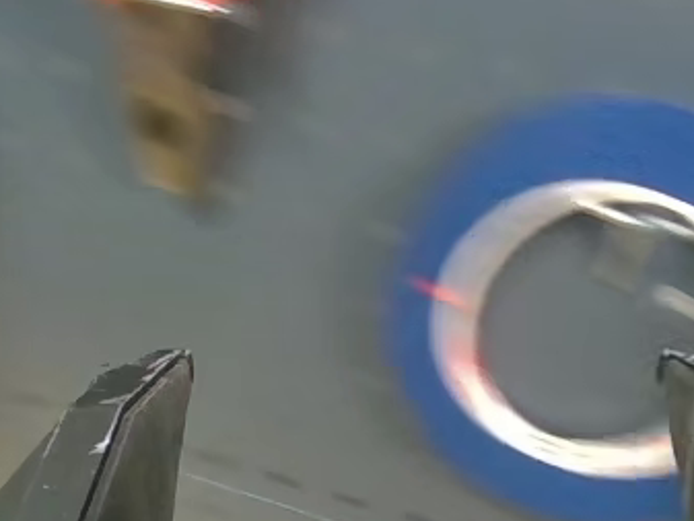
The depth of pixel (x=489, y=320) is 221 mm.
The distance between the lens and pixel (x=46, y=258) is 262 mm.
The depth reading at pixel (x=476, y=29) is 199 mm.
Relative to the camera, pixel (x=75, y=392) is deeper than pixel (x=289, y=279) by 42 mm.
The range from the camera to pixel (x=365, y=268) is 230 mm.
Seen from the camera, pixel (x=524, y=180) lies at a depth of 204 mm.
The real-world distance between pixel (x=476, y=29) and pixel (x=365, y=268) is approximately 70 mm.
